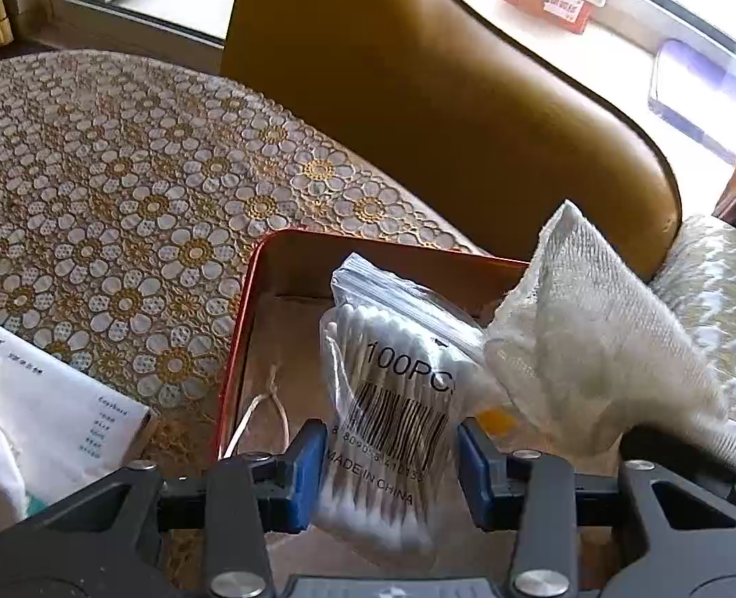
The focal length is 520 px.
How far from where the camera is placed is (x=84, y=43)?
1123mm

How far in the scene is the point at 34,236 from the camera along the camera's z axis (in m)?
0.270

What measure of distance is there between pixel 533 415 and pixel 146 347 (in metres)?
0.192

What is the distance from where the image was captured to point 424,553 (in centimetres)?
13.3

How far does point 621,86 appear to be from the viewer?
5.195 feet

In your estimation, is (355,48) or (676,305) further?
(355,48)

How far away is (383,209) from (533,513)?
0.856ft

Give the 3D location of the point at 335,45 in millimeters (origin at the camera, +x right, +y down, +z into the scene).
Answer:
(-40, -297, 558)

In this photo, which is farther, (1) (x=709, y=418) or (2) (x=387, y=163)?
(2) (x=387, y=163)

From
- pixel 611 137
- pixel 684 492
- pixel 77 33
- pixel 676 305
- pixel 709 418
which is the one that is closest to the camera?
pixel 684 492

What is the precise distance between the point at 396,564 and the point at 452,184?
0.513m

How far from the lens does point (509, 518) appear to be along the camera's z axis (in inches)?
3.60

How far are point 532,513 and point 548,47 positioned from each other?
191.0cm

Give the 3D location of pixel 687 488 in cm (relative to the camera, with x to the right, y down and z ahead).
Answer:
(6.0, 3.6, 8.0)

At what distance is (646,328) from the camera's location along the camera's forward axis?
131 millimetres

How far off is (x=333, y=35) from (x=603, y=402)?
21.53 inches

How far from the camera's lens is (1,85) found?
0.339 metres

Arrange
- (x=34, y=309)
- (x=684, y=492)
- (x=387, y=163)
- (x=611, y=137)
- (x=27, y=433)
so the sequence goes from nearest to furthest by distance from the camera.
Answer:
(x=684, y=492)
(x=27, y=433)
(x=34, y=309)
(x=611, y=137)
(x=387, y=163)

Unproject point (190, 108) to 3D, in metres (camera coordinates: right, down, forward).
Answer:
(-0.130, -0.138, 0.346)

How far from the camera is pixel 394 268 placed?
0.764 ft

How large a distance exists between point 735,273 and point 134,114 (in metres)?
0.566

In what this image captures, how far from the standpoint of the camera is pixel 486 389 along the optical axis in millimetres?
144

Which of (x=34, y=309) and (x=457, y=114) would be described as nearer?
(x=34, y=309)
